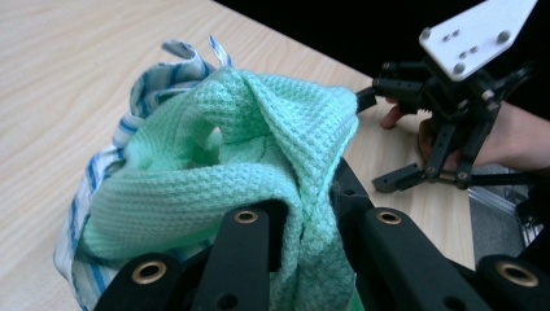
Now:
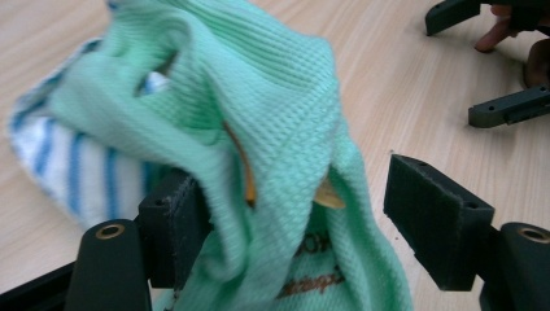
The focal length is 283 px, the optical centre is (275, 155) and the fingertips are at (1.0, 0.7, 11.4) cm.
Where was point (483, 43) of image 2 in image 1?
[385, 122]
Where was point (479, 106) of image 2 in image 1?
[377, 180]
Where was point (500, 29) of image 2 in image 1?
[395, 112]
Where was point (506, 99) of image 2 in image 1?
[394, 173]
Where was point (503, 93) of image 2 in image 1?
[401, 163]
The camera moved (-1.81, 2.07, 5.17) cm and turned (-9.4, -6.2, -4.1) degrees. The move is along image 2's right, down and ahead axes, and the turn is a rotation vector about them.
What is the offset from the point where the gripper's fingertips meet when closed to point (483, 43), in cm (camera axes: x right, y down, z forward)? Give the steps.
Same point in image 1: (385, 122)
Lens distortion: small
Without the rotation = (385, 122) rotated by (9.4, 6.2, 4.1) degrees = (430, 80)
Shift in x = 430 − 483 = -53 px
Pixels from centre = 430 − 275 = 155 px
Depth = (focal length × move right − pixels from centre × move ahead) ÷ shift = (283 × (-1.81) − 155 × 5.17) ÷ (-53) = (-512.23 − 801.35) ÷ (-53) = -1313.58 ÷ (-53) = 24.8 cm
Right of the camera ≈ 18.5 cm
Down from the camera ≈ -9.9 cm
Offset = (right, down, depth) − fingertips = (18.5, -9.9, 24.8) − (1.0, 0.7, 11.4) = (17.5, -10.6, 13.4) cm
Between the fingers? no
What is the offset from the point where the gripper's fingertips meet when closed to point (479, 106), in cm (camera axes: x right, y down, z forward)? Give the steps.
Same point in image 1: (377, 180)
Lens distortion: small
Without the rotation = (377, 180) rotated by (9.4, 6.2, 4.1) degrees = (412, 142)
Shift in x = 412 − 479 = -67 px
Pixels from centre = 412 − 275 = 137 px
Depth = (focal length × move right − pixels from centre × move ahead) ÷ shift = (283 × (-1.81) − 137 × 5.17) ÷ (-67) = (-512.23 − 708.29) ÷ (-67) = -1220.52 ÷ (-67) = 18.2 cm
Right of the camera ≈ 13.3 cm
Down from the camera ≈ -3.2 cm
Offset = (right, down, depth) − fingertips = (13.3, -3.2, 18.2) − (1.0, 0.7, 11.4) = (12.3, -3.9, 6.8) cm
Between the fingers? no
